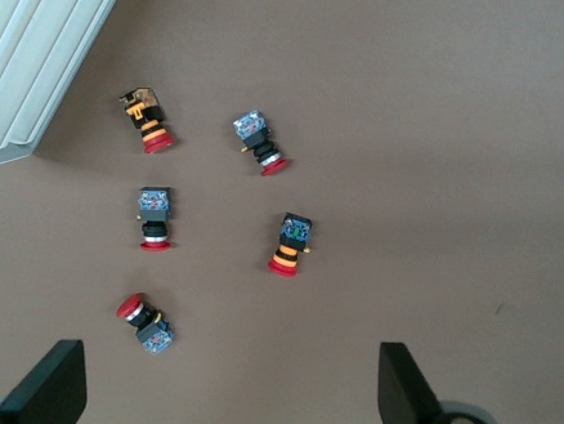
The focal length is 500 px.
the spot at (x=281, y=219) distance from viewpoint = 65.0 cm
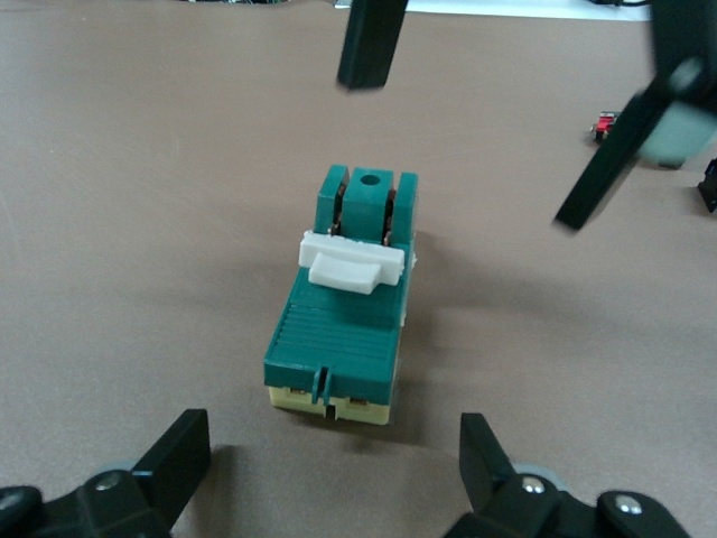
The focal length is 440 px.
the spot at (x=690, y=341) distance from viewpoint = 18.9 cm
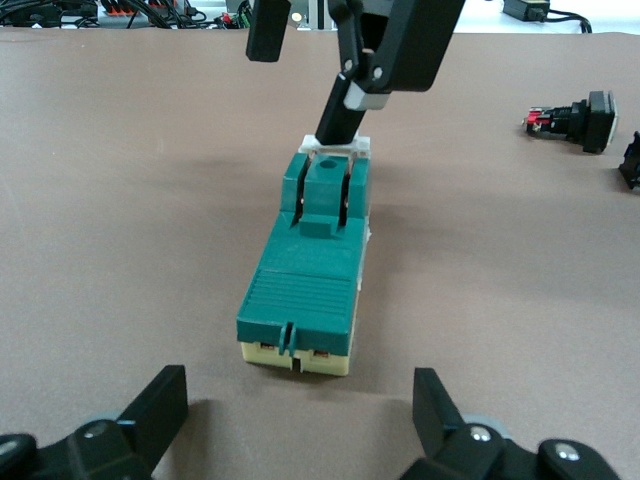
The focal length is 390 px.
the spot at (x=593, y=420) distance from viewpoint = 14.3 cm
